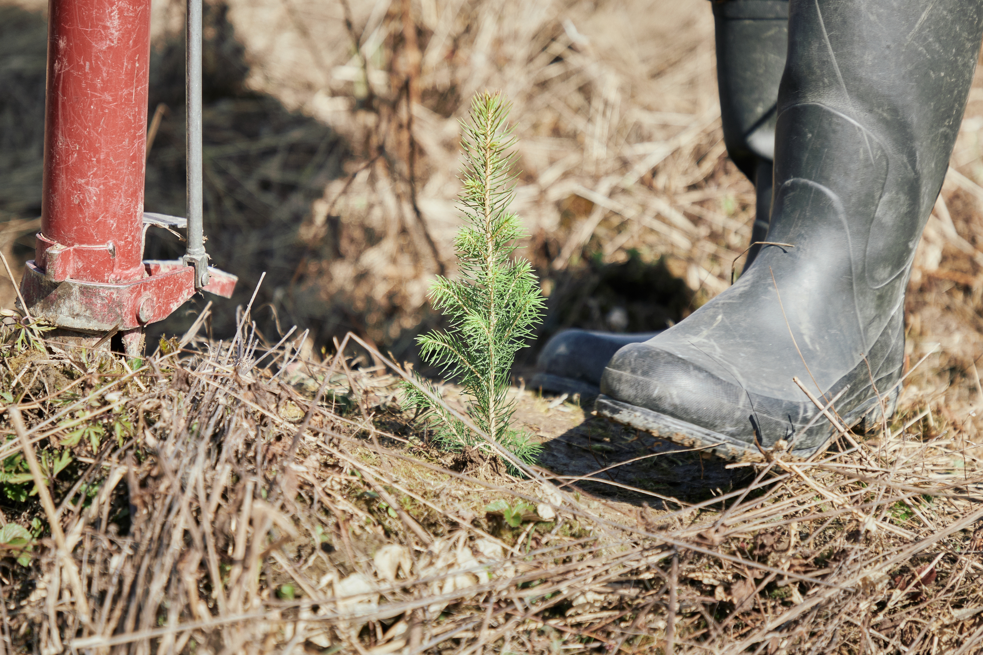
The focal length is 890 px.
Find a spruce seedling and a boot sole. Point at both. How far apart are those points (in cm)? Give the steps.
Spruce seedling: at (483, 296), depth ≈ 65.3 cm
Boot sole: at (709, 436), depth ≈ 67.3 cm
Gap in the image plane ≈ 20.1 cm
Depth gap = 67.3 - 65.3 = 2.0 cm
Straight-line distance = √(gap in the image plane² + depth gap²) = √(20.1² + 2.0²) = 20.2 cm
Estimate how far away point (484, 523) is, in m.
0.62
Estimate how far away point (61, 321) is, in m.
0.65
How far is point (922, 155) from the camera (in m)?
0.74
